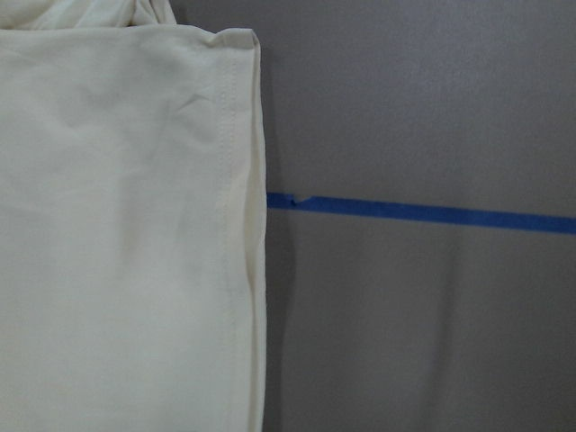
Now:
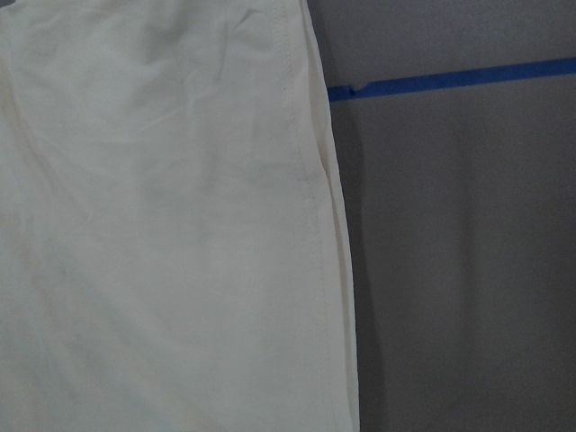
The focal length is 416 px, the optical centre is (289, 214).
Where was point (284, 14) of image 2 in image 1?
[233, 106]
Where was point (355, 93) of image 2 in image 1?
[297, 204]
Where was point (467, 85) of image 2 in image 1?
[410, 219]
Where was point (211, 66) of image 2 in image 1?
[144, 144]
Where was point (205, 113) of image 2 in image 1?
[128, 196]
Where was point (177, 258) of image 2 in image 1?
[67, 357]
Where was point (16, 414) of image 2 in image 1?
out of view
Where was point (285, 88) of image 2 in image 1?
[221, 187]
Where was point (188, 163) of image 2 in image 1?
[98, 249]
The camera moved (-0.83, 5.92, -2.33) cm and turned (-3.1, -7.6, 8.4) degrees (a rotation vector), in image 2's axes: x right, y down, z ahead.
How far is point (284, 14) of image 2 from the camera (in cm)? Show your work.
Match in image 1: (233, 106)
Lens distortion: small
With the camera's turn undone = (233, 106) rotated by (3.1, 7.6, -8.4) degrees = (271, 88)
Shift in y = 88 − 14 = 74 px
Pixels from centre = 88 − 214 = -126 px
Depth = (focal length × move down − pixels from centre × move ahead) / shift = (416 × 5.92 − (-126) × (-2.33)) / 74 = (2462.72 − 293.58) / 74 = 2169.14 / 74 = 29.3 cm
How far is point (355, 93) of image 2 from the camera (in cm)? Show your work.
Match in image 1: (297, 204)
Lens distortion: small
With the camera's turn undone = (297, 204) rotated by (3.1, 7.6, -8.4) degrees = (349, 176)
Shift in y = 176 − 93 = 83 px
Pixels from centre = 176 − 214 = -38 px
Depth = (focal length × move down − pixels from centre × move ahead) / shift = (416 × 5.92 − (-38) × (-2.33)) / 83 = (2462.72 − 88.54) / 83 = 2374.18 / 83 = 28.6 cm
